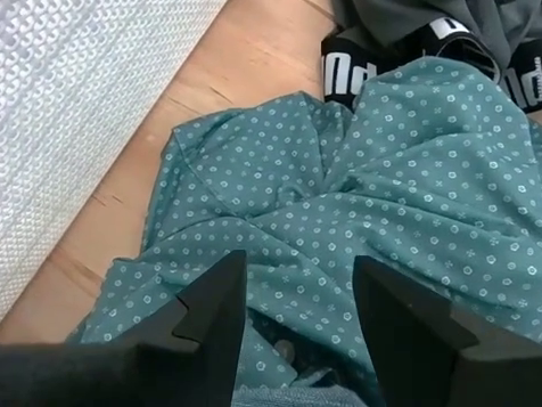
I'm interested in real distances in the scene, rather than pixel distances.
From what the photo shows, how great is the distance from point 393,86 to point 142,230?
0.526 ft

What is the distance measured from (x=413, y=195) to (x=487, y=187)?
0.033 metres

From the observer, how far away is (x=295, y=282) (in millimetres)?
163

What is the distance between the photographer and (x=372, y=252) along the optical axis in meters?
0.170

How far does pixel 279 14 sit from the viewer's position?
0.786ft

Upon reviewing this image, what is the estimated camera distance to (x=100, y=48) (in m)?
0.151

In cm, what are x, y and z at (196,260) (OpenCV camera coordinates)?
(-3.9, 3.0, 19.2)

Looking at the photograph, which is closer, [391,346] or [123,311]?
[391,346]

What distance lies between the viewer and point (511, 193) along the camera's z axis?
16.3cm

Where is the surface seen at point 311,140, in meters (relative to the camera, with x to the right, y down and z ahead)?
(0.023, -0.035, 0.206)

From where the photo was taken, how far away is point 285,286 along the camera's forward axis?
0.538 ft

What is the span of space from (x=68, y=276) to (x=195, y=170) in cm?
9.9

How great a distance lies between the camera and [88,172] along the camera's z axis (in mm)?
197

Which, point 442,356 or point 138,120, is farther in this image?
point 138,120

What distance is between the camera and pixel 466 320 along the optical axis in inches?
2.64

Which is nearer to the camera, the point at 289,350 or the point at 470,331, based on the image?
the point at 470,331

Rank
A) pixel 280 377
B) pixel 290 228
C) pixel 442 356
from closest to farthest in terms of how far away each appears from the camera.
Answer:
pixel 442 356 → pixel 280 377 → pixel 290 228

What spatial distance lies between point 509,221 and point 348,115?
9.6 cm

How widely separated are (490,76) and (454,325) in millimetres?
172

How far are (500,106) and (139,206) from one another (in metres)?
0.204

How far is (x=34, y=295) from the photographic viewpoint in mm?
212

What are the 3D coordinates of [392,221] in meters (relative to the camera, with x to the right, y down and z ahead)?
(0.057, 0.009, 0.173)

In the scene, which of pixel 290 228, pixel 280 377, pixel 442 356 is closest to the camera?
pixel 442 356
